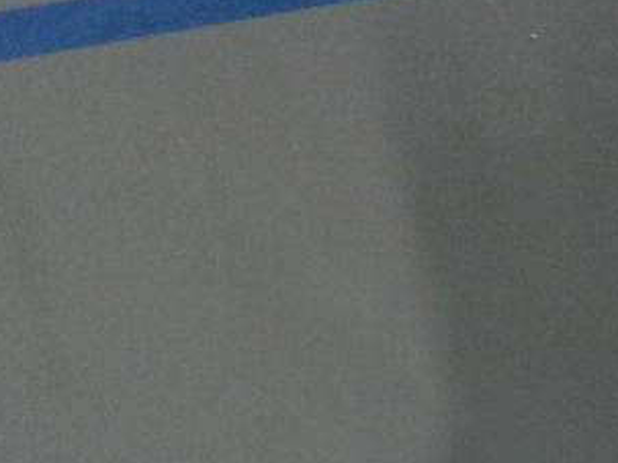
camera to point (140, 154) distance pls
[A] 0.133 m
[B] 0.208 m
B
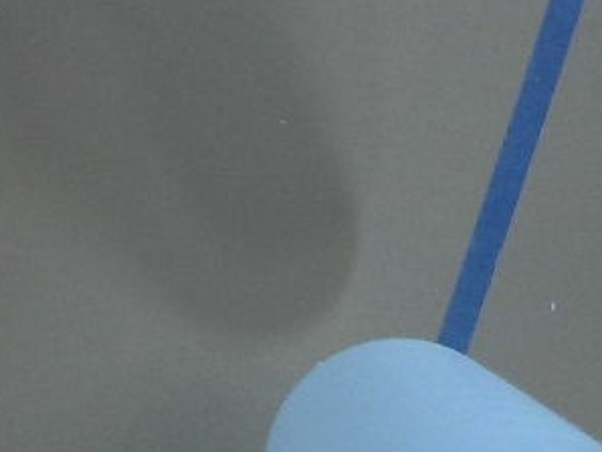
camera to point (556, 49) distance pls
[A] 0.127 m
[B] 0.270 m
B
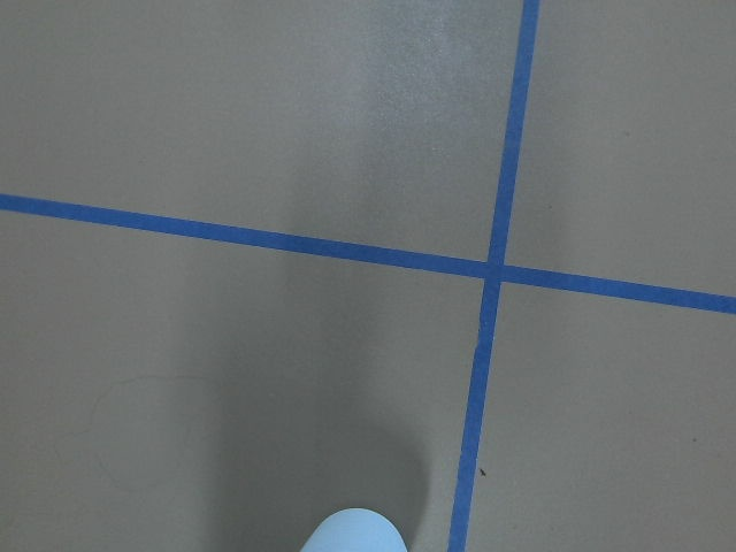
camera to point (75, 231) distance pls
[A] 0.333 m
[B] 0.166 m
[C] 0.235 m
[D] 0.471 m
A
